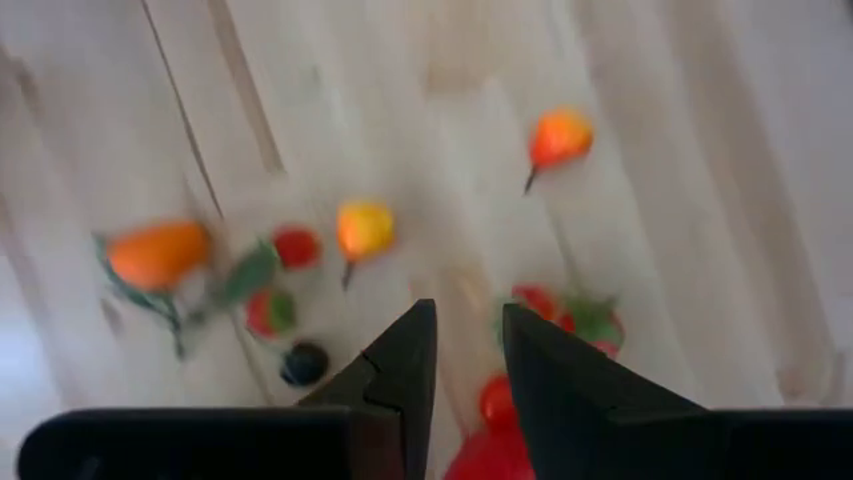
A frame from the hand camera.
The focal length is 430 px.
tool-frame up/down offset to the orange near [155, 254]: 2 cm down.
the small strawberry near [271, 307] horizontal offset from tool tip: 10 cm left.
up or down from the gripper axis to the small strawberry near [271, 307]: Down.
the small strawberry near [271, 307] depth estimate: 24 cm.
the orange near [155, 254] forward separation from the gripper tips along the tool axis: 10 cm.
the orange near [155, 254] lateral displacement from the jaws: 15 cm left.
